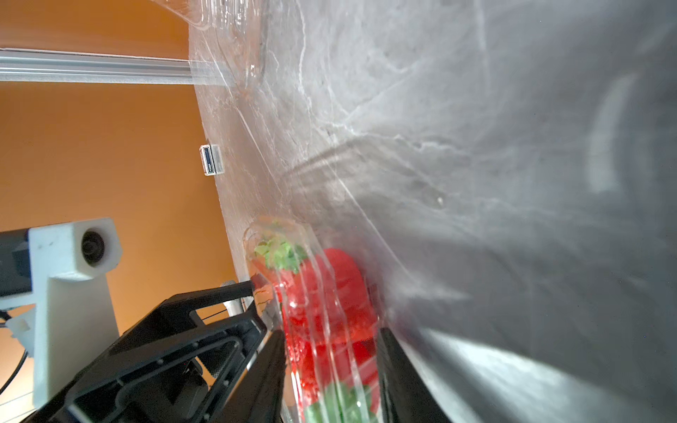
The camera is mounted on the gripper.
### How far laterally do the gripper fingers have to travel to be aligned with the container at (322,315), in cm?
0.5 cm to the left

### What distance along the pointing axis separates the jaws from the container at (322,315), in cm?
1.2 cm

